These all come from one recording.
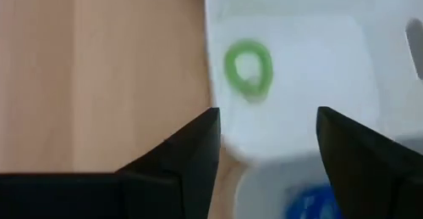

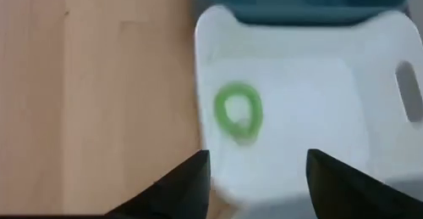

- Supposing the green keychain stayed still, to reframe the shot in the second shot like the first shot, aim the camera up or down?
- down
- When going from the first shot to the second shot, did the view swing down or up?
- up
